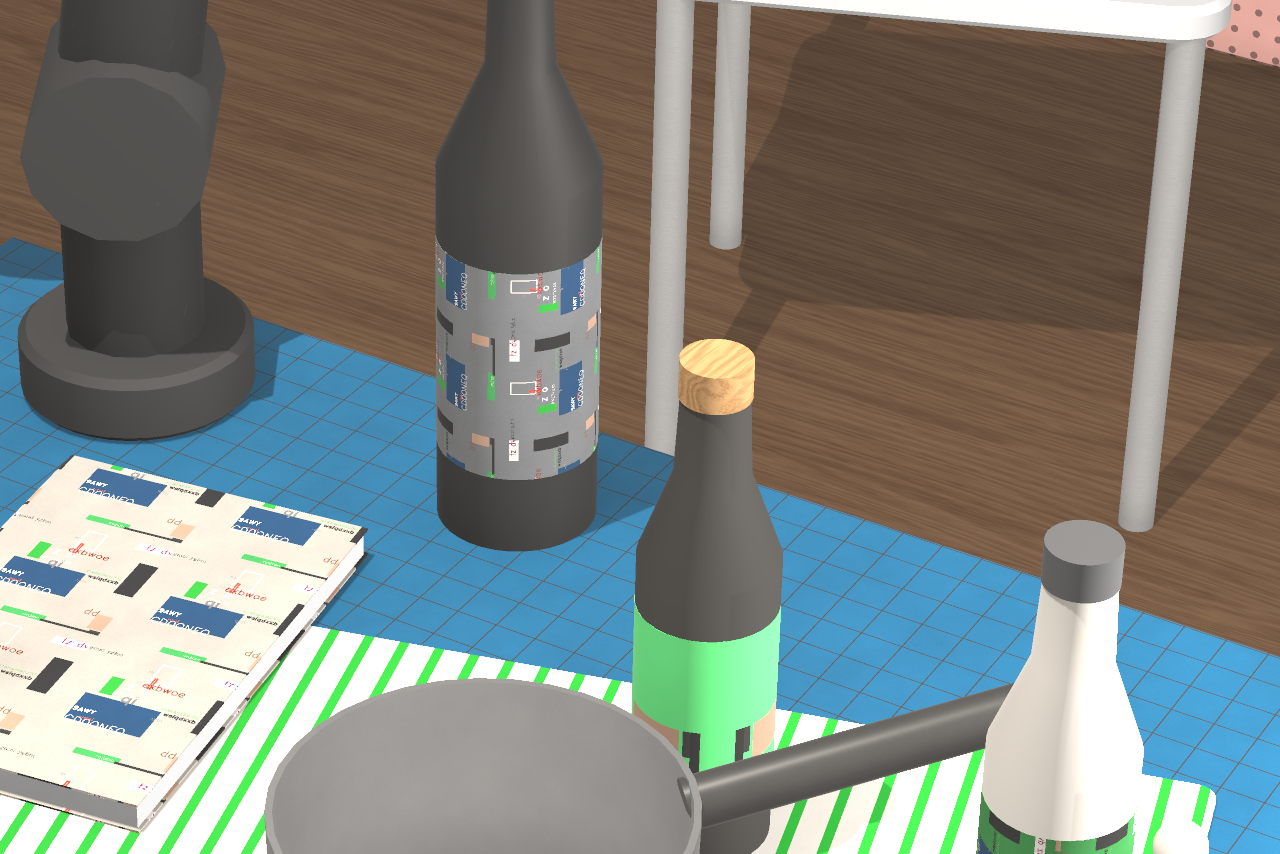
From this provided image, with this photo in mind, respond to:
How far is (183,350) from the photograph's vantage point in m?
1.978

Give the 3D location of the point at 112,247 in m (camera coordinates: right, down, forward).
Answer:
(-0.252, -0.086, 1.938)

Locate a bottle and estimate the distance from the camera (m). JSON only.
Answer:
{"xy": [711, 587], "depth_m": 1.627}

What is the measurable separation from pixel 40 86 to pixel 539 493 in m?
0.303

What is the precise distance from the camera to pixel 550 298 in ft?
6.002

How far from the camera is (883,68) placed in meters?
3.866

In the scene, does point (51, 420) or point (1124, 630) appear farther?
point (51, 420)

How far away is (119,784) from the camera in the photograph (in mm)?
1716

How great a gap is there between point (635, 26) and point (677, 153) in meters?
0.857

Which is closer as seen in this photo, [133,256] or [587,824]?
[587,824]

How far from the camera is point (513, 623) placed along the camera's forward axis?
6.072ft

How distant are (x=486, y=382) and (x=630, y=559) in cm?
11.4

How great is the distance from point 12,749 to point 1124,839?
0.489 metres

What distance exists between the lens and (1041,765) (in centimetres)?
152.4

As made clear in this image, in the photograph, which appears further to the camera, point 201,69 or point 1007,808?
point 201,69

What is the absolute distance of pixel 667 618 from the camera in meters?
1.640

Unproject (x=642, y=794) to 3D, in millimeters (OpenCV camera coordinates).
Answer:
(1, 148, 1640)

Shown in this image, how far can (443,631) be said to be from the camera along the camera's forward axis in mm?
1844
